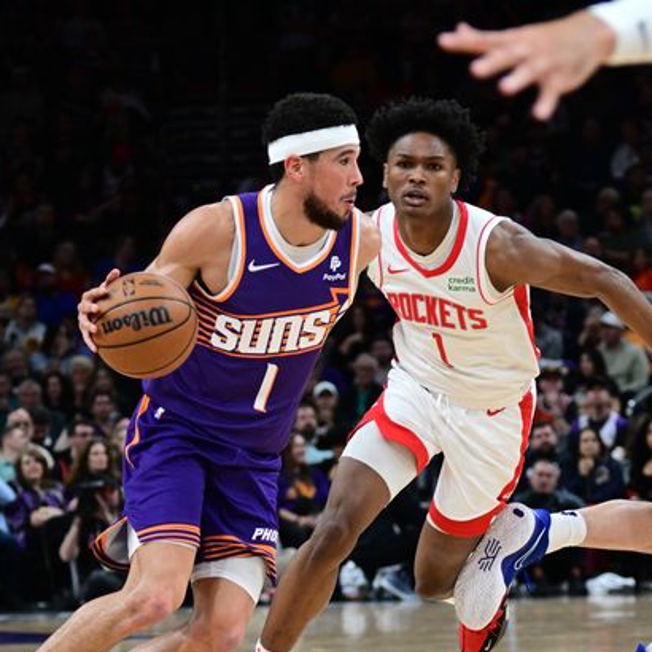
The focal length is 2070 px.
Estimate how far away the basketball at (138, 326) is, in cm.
557.4
